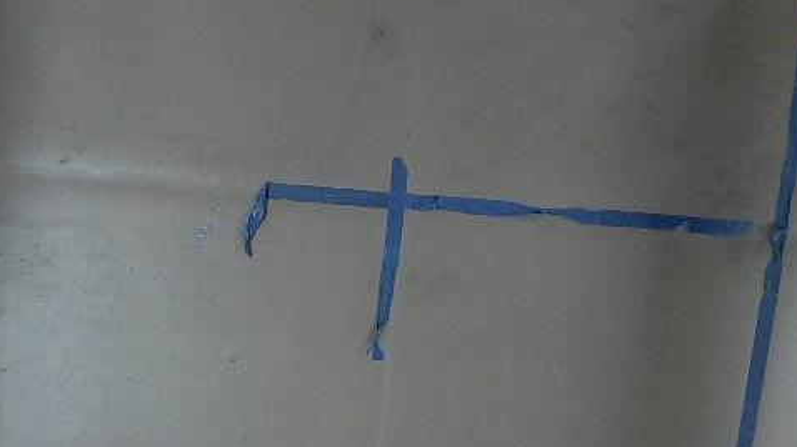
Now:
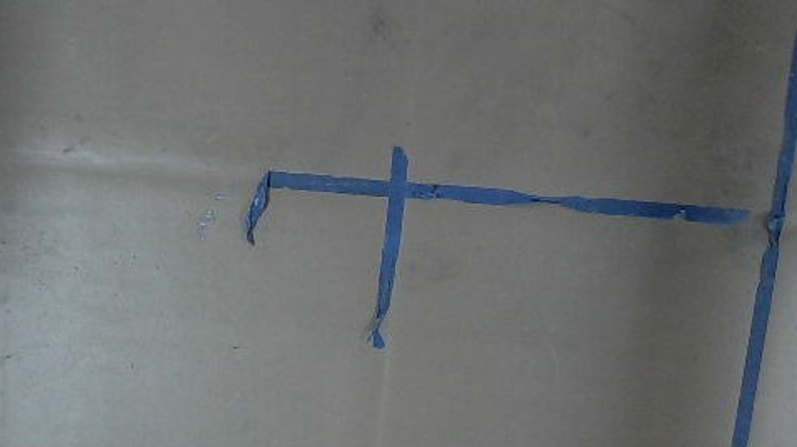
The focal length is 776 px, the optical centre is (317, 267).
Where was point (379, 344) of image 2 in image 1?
[378, 356]
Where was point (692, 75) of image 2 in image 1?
[695, 86]
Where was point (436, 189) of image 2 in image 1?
[436, 200]
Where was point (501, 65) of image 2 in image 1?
[501, 76]
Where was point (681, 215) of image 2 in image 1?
[683, 227]
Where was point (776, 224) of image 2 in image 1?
[779, 236]
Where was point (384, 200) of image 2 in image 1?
[383, 212]
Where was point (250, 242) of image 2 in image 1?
[249, 254]
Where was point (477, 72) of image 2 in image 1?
[478, 83]
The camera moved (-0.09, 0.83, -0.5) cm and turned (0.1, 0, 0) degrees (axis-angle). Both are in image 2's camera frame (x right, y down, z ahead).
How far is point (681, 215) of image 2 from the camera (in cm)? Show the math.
In image 1: (683, 227)
Lens distortion: small
With the camera's turn undone = (683, 227) rotated by (-0.1, 0, 0) degrees = (683, 228)
Shift in y = 228 - 215 = 13 px
Pixels from centre = 228 - 267 = -39 px
Depth = (focal length · move down - pixels from centre · move ahead) / shift = (776 · 0.83 - (-39) · (-0.5)) / 13 = (644.08 - 19.5) / 13 = 624.58 / 13 = 48.0 cm
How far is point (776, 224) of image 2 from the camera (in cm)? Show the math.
In image 1: (779, 236)
Lens distortion: small
With the camera's turn undone = (779, 236) rotated by (-0.1, 0, 0) degrees = (779, 237)
Shift in y = 237 - 224 = 13 px
Pixels from centre = 237 - 267 = -30 px
Depth = (focal length · move down - pixels from centre · move ahead) / shift = (776 · 0.83 - (-30) · (-0.5)) / 13 = (644.08 - 15) / 13 = 629.08 / 13 = 48.4 cm
